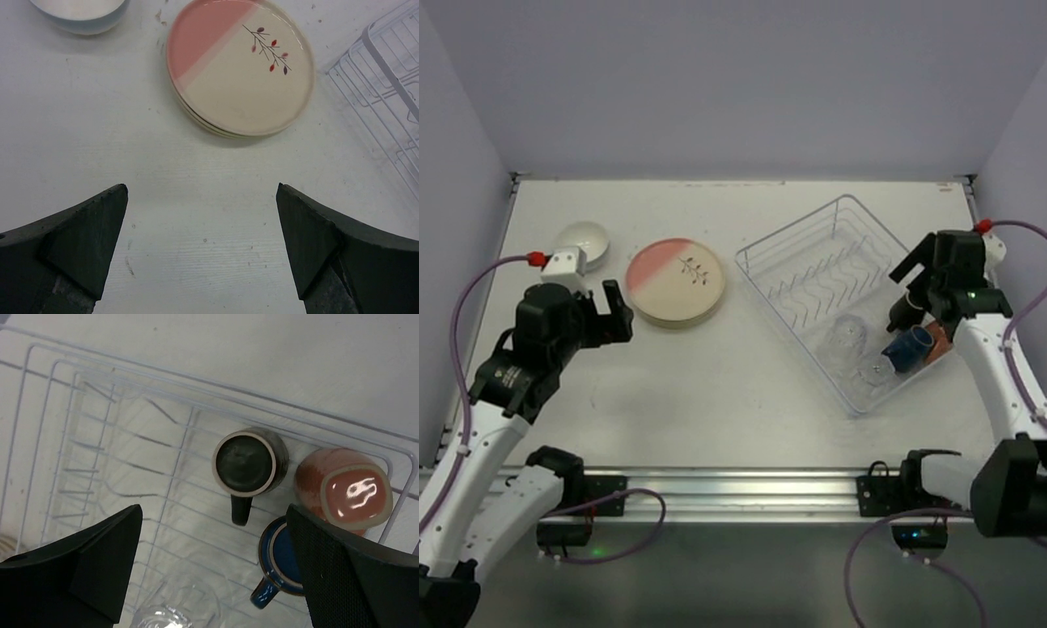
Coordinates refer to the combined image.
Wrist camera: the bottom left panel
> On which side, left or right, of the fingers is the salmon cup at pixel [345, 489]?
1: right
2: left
1
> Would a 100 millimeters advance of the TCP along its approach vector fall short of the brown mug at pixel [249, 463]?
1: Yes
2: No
2
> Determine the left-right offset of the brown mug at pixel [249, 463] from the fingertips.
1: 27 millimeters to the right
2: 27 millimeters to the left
1
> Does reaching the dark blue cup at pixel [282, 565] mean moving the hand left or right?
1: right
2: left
1
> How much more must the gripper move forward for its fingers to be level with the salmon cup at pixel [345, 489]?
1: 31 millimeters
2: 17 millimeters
2
